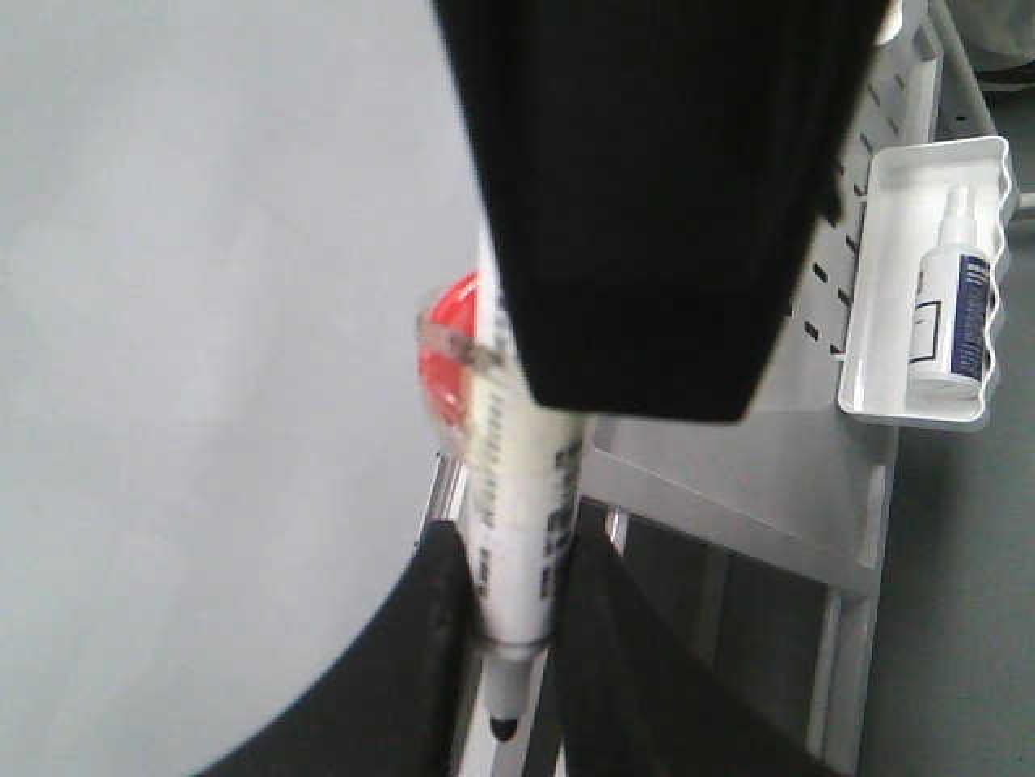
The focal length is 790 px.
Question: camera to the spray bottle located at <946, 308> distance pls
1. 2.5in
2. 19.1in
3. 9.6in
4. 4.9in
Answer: 2. 19.1in

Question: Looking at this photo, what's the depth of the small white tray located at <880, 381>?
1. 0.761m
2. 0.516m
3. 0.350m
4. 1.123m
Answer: 2. 0.516m

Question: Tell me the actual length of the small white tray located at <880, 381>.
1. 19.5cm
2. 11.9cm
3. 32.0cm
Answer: 1. 19.5cm

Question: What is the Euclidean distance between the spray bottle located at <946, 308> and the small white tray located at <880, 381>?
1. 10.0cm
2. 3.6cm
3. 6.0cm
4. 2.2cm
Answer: 3. 6.0cm

